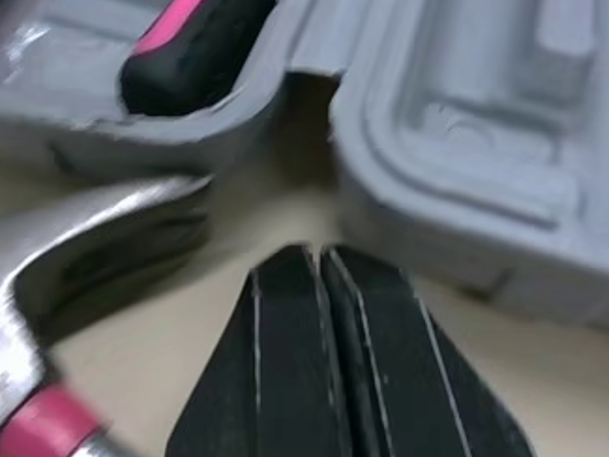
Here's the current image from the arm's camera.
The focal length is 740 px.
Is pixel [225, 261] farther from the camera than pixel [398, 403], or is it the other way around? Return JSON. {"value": "pixel [225, 261]"}
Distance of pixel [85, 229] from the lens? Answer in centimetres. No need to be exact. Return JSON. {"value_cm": 9}
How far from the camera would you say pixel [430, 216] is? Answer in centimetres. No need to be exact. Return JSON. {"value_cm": 9}
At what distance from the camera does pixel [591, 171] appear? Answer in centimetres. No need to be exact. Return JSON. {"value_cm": 11}
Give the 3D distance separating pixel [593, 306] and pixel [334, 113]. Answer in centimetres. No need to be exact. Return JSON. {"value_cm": 4}
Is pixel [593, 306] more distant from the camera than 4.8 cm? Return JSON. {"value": true}
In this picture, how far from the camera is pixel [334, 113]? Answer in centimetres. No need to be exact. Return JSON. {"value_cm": 10}
